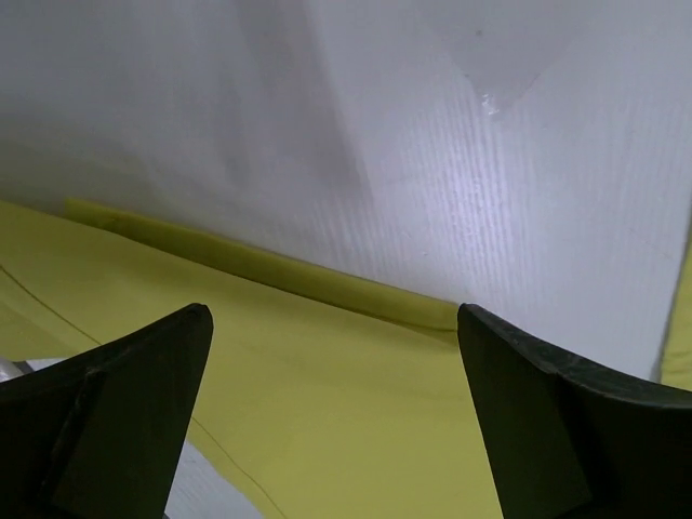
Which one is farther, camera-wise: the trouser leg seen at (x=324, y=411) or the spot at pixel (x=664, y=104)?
It's the trouser leg seen at (x=324, y=411).

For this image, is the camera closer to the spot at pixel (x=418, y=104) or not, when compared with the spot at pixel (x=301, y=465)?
Yes

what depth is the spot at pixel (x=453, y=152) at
It's roughly 0.184 m from the lens.

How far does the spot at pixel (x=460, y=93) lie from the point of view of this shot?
0.173 m or so.

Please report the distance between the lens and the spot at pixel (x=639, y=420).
Roughly 0.057 m from the viewpoint.

